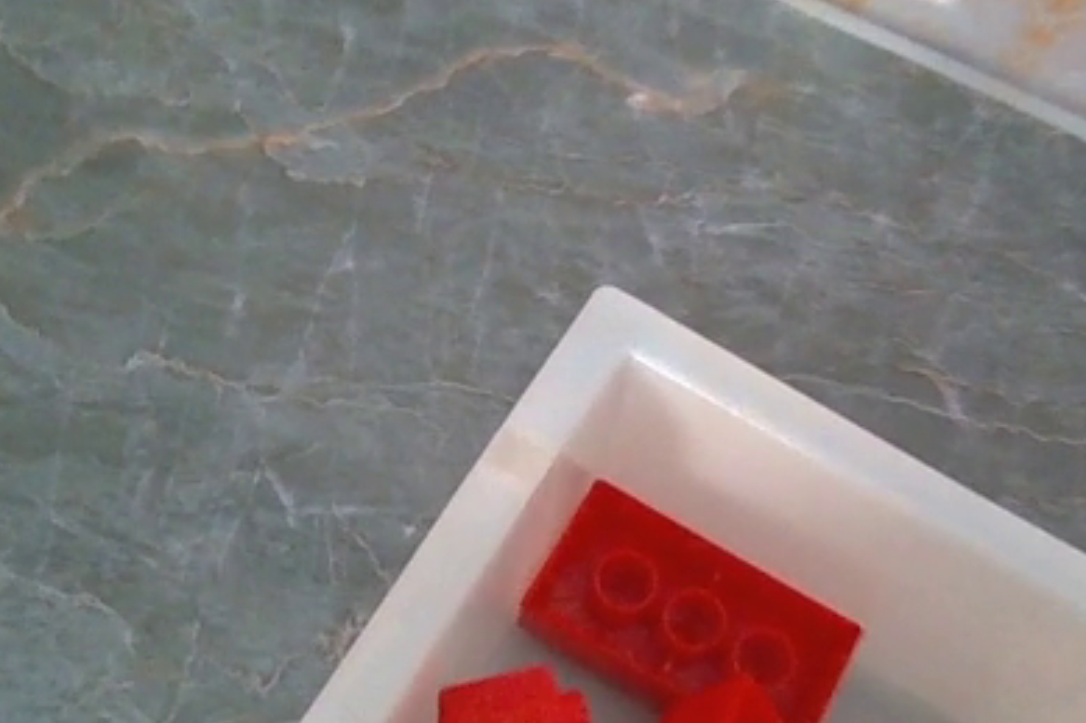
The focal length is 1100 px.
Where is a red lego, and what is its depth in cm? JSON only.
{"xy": [635, 595], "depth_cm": 22.3}
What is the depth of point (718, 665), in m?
0.222
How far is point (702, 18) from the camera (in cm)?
31.4
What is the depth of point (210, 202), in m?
0.266
